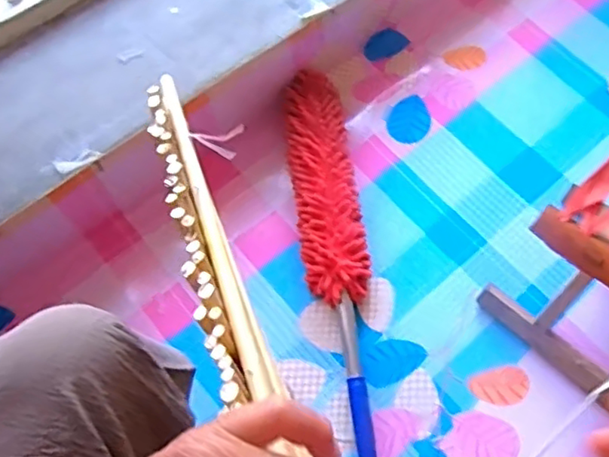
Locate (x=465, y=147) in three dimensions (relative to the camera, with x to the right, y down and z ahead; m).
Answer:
(0.242, -0.122, 0.892)

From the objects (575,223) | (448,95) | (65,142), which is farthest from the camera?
(448,95)

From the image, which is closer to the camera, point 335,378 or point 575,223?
point 575,223

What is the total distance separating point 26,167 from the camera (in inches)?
28.78

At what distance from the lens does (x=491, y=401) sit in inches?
29.80

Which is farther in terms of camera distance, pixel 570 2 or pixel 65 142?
pixel 570 2

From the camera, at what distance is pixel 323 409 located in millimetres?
746

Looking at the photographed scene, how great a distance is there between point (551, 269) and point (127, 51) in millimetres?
634

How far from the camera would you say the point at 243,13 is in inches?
31.56

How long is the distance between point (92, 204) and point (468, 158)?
1.757 feet

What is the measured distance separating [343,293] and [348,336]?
5.4 cm

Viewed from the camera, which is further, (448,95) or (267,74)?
(448,95)

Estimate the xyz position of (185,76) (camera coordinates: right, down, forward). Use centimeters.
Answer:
(-14.6, -18.7, 74.9)

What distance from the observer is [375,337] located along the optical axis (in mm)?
785

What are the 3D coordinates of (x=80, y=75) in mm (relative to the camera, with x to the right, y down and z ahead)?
(-283, -194, 782)

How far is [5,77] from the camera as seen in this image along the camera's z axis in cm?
79.5

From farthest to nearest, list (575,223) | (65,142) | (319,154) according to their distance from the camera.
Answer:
(319,154), (65,142), (575,223)

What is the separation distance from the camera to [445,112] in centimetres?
91.9

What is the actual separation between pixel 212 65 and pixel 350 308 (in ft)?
1.164

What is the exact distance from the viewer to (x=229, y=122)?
2.663 feet

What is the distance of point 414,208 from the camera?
2.842ft

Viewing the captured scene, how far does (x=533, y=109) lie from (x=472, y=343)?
0.379 m

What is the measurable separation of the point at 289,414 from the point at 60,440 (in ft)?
0.599
